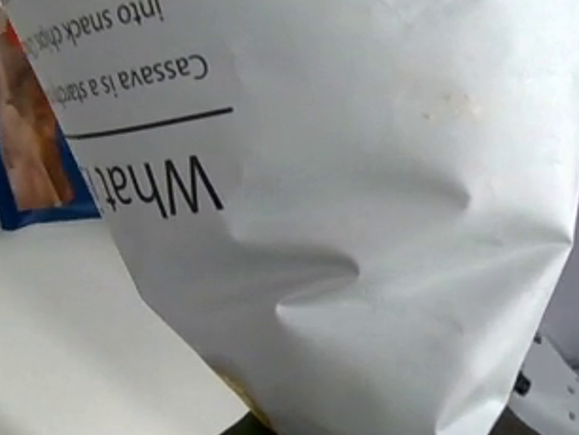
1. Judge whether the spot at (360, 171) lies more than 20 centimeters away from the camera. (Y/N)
N
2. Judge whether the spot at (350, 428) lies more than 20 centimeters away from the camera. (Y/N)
N
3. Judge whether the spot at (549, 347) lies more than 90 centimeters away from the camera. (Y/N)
N
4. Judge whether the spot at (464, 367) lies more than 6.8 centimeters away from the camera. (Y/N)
Y
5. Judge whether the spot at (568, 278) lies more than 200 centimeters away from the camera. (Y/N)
N
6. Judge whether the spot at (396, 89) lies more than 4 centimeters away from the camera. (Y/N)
Y
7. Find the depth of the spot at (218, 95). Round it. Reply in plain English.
The spot at (218, 95) sits about 9 centimeters away.
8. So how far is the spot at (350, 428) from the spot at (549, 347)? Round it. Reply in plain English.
I'd say 39 centimeters.
